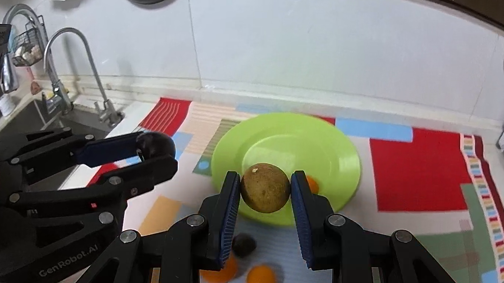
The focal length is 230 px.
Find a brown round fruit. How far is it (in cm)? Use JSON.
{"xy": [264, 183], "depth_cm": 11.4}
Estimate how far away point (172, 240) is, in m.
0.066
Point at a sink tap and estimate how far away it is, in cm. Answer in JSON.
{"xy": [109, 115], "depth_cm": 43.8}
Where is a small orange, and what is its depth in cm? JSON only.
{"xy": [260, 282], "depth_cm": 17.8}
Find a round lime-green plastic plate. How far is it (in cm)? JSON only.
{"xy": [291, 141], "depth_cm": 37.1}
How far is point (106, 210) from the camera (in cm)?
7.8
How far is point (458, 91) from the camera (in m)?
0.318
